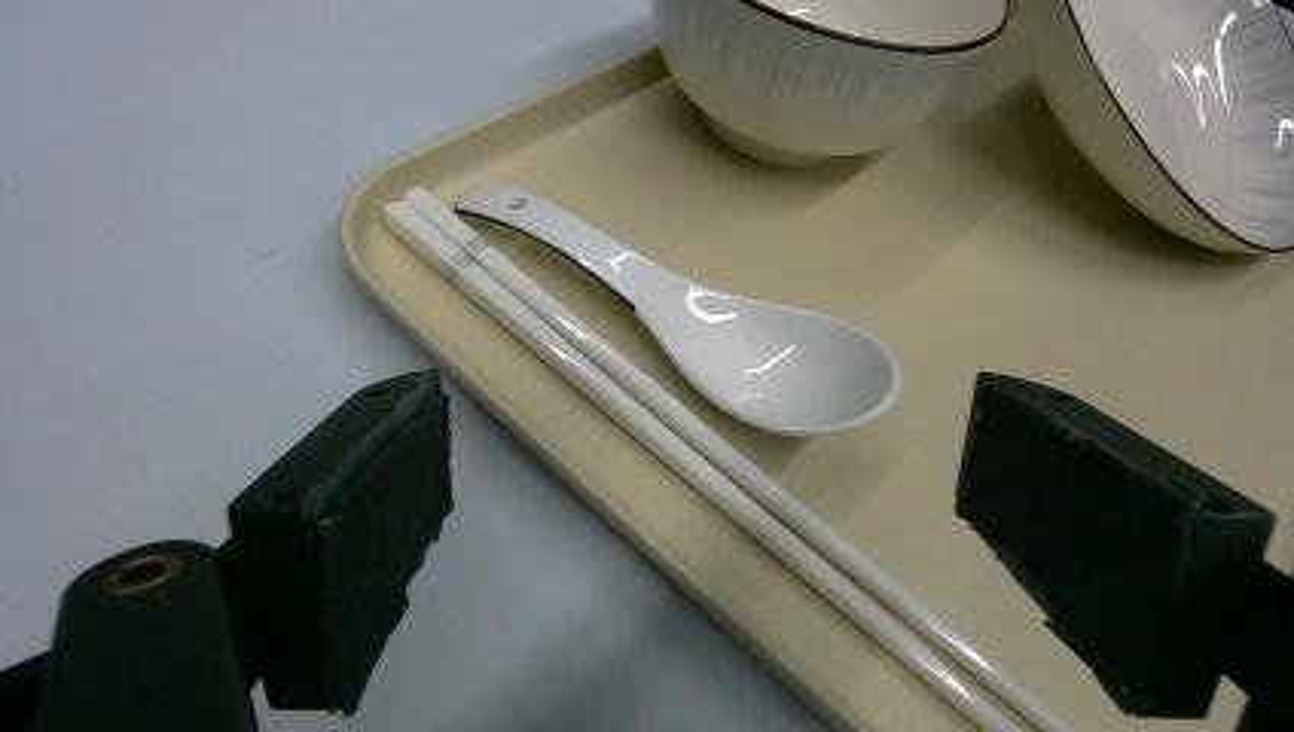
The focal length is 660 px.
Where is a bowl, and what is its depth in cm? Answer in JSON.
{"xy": [816, 77], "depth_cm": 19.3}
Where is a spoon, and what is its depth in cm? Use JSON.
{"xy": [788, 367], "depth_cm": 17.7}
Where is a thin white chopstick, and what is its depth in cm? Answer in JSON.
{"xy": [419, 236], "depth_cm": 19.0}
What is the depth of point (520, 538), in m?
0.152
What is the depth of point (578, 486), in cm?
15.4
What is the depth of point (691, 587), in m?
0.143
